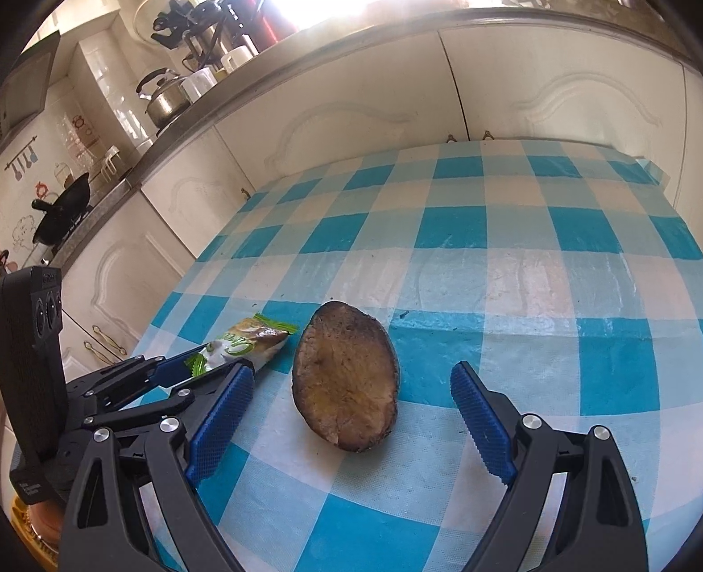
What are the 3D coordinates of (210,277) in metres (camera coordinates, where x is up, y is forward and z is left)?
(0.011, 0.303, 0.171)

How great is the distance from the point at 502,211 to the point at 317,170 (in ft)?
1.016

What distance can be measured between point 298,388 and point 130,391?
12.6 cm

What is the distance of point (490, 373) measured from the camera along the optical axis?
0.392 ft

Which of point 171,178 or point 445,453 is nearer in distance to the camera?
point 445,453

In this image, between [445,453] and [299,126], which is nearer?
[445,453]

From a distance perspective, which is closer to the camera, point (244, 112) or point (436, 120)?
point (436, 120)

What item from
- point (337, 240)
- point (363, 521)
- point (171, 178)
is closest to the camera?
point (363, 521)

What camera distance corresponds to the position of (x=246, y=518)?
0.338 feet

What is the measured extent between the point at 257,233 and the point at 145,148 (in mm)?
985

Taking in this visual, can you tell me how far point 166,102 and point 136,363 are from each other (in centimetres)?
89.6

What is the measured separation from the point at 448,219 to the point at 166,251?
818 mm

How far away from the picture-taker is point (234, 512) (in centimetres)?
10.6

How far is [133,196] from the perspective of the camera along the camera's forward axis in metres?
0.583

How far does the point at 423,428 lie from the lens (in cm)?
11.4

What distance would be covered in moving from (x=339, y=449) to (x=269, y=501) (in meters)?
0.051

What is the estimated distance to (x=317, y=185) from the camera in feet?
1.198

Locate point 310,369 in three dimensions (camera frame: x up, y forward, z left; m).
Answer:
(-0.042, 0.133, 0.021)

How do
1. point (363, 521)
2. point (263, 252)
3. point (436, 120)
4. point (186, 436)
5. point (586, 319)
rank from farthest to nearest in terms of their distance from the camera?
point (436, 120) > point (263, 252) > point (586, 319) > point (363, 521) > point (186, 436)

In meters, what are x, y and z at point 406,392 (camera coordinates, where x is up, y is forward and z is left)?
(-0.054, 0.131, -0.028)

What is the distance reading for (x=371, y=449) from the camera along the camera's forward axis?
0.380 feet

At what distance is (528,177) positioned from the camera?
0.214 metres

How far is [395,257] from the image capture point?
0.203m
